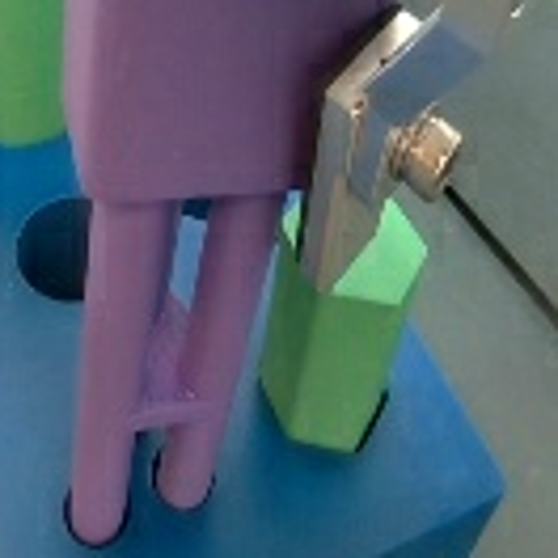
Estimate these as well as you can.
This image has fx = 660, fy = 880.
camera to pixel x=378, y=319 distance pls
Maybe 0.185 m.

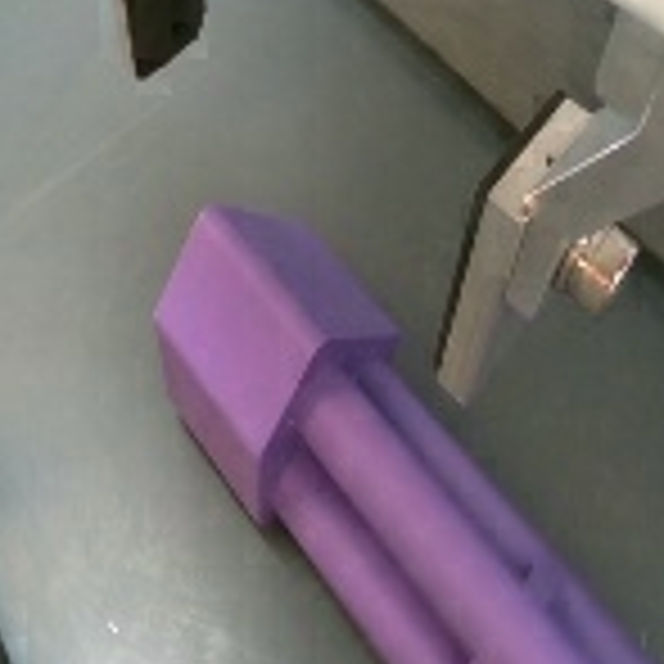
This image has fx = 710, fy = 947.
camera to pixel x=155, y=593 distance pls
Maybe 0.185 m.

